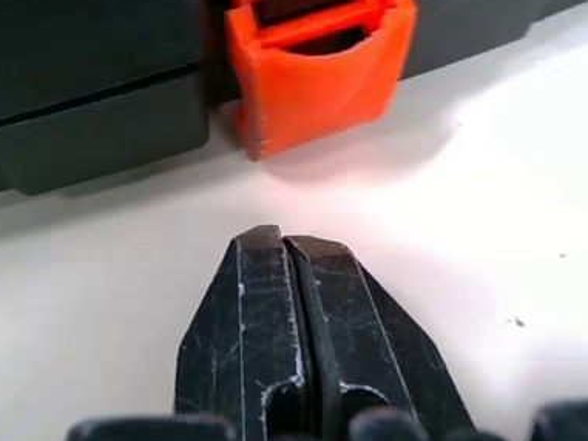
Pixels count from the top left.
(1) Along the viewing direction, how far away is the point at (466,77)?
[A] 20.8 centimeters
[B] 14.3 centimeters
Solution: [B] 14.3 centimeters
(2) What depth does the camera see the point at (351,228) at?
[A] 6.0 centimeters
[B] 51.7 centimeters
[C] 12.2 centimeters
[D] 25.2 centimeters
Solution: [C] 12.2 centimeters
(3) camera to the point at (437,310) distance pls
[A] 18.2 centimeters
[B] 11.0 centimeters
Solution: [B] 11.0 centimeters
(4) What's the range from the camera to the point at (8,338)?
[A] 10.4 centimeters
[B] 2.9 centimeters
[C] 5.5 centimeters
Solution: [A] 10.4 centimeters
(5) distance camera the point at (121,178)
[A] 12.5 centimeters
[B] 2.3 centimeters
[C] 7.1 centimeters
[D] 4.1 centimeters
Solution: [A] 12.5 centimeters
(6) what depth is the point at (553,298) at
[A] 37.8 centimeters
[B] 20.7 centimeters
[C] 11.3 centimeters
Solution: [C] 11.3 centimeters
